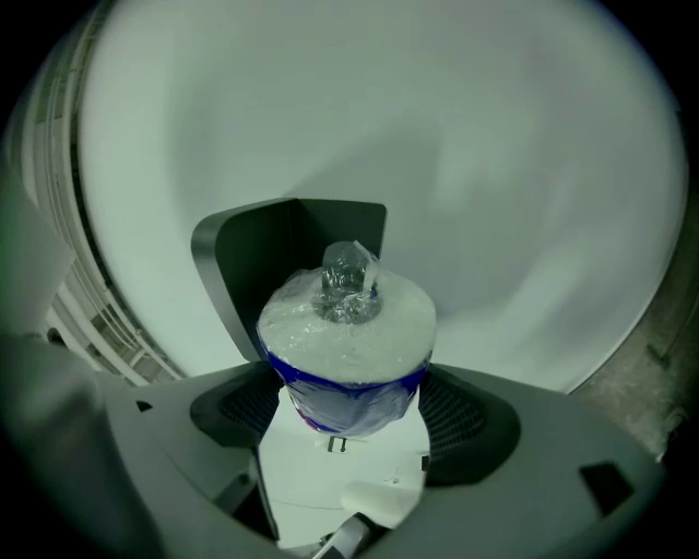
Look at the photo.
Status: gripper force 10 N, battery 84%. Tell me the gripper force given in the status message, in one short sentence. The gripper force is 10 N.
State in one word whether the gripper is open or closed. Open
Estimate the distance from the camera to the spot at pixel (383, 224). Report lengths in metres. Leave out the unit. 0.131
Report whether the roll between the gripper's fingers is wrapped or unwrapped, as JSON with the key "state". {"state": "wrapped"}
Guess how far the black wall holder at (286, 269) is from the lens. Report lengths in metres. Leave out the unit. 0.141
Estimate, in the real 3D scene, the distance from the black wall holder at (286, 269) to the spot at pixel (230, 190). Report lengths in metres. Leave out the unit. 0.103
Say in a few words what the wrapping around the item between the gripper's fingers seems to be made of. Clear, thin plastic film
